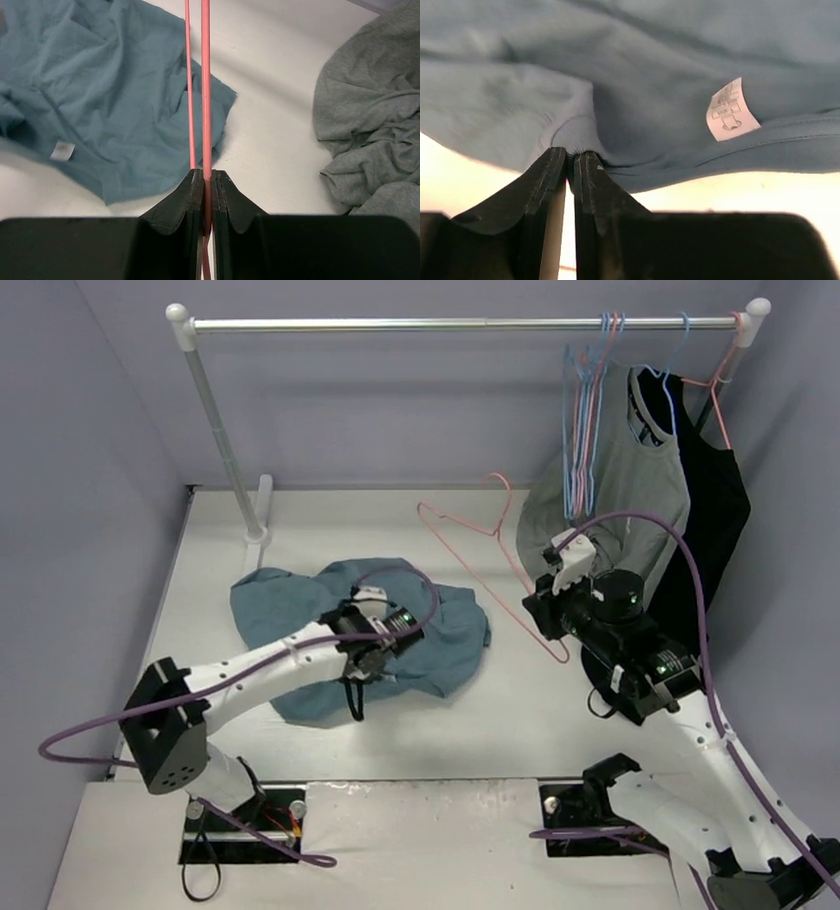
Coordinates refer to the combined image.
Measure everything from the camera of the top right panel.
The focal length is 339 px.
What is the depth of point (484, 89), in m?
0.206
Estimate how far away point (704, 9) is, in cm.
19.0
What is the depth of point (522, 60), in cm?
20.8
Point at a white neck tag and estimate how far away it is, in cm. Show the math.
Location: (731, 110)
Edges: (706, 120), (746, 104)
Size in pixels = sqrt((746 - 706)^2 + (120 - 104)^2) = 43 px
Real size: about 2.5 cm
Depth = focal length * real size / size in pixels = 339 * 2.5 / 43 = 19.7 cm
